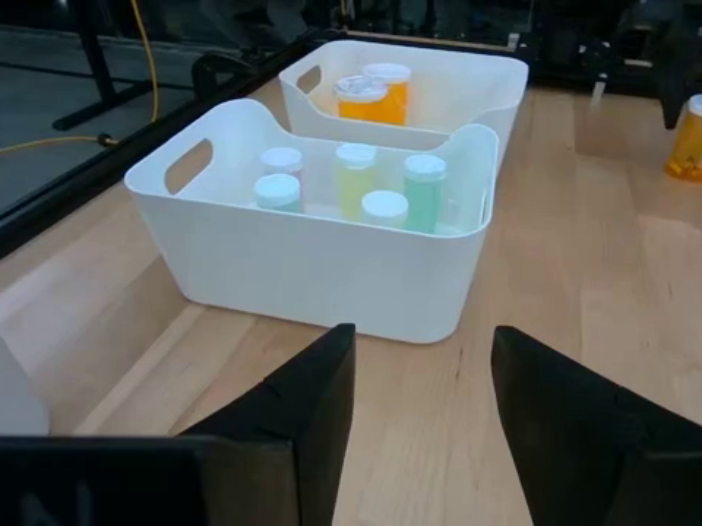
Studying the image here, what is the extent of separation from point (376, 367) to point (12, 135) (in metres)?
2.650

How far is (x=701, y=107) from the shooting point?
0.381 m

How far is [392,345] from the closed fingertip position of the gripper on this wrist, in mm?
161

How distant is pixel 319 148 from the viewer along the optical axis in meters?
0.347

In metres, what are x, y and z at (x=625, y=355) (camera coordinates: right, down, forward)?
(0.155, 0.053, 0.256)

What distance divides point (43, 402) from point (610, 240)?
0.368 m

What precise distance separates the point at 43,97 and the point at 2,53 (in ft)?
3.385

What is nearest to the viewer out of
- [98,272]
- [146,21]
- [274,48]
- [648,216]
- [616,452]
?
[616,452]

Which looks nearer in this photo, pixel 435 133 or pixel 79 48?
pixel 435 133

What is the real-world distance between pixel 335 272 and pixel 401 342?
0.060 m

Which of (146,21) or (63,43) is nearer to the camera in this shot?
(146,21)

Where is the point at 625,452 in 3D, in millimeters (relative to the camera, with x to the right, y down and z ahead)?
(33, 23, 54)

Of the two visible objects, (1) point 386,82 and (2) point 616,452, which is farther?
(1) point 386,82

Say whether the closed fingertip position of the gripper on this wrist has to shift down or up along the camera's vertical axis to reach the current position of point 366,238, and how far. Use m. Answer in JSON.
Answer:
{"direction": "up", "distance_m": 0.031}

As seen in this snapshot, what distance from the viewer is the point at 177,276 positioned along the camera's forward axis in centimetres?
28.2

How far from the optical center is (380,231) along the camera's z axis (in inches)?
8.57

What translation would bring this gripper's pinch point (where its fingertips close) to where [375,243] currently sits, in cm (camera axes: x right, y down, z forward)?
(-0.6, -2.9, 11.5)

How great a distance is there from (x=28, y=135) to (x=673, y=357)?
8.887 feet

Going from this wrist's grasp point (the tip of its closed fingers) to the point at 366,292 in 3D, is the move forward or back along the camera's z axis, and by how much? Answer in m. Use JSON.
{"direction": "forward", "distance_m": 0.138}

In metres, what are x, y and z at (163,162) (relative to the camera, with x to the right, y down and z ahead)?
(-0.108, -0.058, 0.281)

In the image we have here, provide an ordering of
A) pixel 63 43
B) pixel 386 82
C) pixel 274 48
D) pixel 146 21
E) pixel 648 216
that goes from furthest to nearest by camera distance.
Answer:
pixel 63 43
pixel 146 21
pixel 274 48
pixel 386 82
pixel 648 216

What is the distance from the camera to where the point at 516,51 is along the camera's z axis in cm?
64.7

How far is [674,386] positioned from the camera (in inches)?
9.41

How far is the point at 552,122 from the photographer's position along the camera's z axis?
1.695 ft

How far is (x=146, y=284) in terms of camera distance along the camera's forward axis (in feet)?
1.023

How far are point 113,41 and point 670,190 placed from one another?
3952 mm

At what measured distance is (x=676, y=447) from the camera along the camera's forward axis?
0.174 ft
